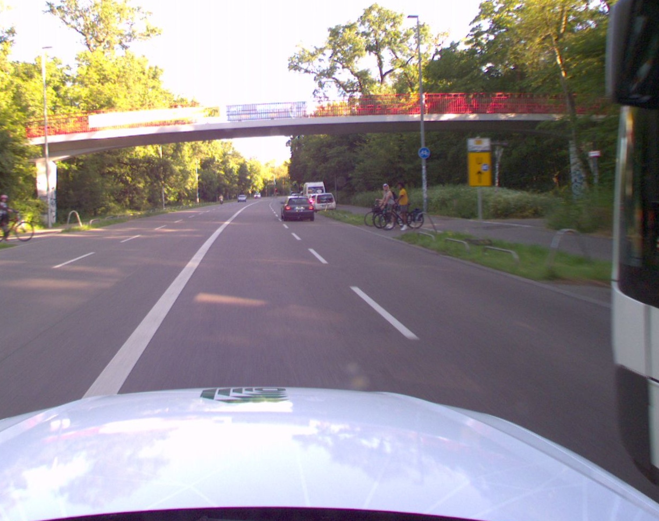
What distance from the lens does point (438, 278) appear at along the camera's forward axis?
983 centimetres

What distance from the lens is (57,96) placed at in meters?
38.7

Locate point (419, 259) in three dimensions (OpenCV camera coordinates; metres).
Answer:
(1.94, -0.08, 12.46)

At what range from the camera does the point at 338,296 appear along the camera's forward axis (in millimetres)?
8037

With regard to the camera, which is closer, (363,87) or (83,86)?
(83,86)

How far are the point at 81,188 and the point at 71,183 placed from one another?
2696 mm

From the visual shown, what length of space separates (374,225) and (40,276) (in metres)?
16.2

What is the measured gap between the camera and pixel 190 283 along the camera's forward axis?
8.78 meters

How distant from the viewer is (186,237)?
58.1ft

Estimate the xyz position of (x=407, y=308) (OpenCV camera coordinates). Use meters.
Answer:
(0.97, 0.58, 7.32)

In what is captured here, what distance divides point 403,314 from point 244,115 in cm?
2613

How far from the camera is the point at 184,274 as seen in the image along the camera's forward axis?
31.9 ft

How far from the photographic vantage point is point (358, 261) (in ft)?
39.1

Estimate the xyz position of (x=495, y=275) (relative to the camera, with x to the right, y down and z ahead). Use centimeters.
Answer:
(289, 20, 1025)

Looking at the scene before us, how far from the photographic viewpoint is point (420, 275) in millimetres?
10036

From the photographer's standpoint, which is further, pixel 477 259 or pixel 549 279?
pixel 477 259

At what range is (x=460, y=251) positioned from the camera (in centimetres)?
1339

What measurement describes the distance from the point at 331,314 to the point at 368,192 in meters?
38.8

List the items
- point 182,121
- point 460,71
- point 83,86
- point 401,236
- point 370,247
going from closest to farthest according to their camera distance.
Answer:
1. point 370,247
2. point 401,236
3. point 182,121
4. point 83,86
5. point 460,71

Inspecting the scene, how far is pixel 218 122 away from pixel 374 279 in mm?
27298

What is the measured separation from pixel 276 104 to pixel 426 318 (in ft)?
86.7

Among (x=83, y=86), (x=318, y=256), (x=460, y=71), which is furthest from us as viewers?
(x=460, y=71)

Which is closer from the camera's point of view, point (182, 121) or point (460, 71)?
point (182, 121)
